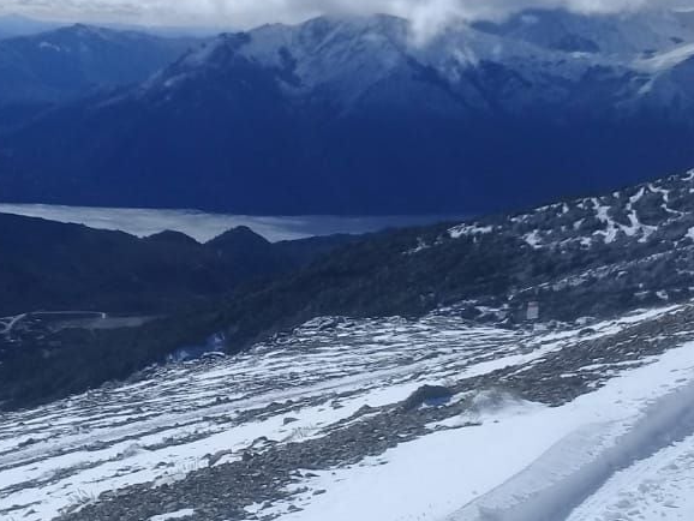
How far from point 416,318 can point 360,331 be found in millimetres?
3092

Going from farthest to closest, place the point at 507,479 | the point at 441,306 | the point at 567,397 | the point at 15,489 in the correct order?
the point at 441,306, the point at 15,489, the point at 567,397, the point at 507,479

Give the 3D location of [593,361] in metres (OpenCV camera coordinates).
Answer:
(4.85, 2.00, 22.93)

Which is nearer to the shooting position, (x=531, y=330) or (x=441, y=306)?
(x=531, y=330)

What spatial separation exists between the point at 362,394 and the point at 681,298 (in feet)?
57.0

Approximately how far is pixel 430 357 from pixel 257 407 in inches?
366

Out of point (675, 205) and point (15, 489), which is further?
point (675, 205)

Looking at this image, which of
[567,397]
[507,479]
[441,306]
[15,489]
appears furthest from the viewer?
[441,306]

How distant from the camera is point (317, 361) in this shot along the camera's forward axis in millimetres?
40269

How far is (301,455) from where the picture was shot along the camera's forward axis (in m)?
17.6

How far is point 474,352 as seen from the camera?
37.9 m

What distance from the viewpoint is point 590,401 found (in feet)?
60.6

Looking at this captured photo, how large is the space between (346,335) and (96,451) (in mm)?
20836

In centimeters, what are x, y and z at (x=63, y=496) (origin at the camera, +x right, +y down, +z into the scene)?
(-499, 415, 2001)

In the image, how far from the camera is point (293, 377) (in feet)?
121

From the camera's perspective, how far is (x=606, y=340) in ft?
87.8

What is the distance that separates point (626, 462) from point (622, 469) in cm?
28

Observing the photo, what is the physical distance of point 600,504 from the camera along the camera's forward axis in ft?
45.5

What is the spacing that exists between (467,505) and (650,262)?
36.6 metres

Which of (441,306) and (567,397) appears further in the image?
(441,306)

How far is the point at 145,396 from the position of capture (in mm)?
40575

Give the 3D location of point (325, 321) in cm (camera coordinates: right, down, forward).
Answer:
(-97, 275, 5197)

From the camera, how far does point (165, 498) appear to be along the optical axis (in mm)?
15613
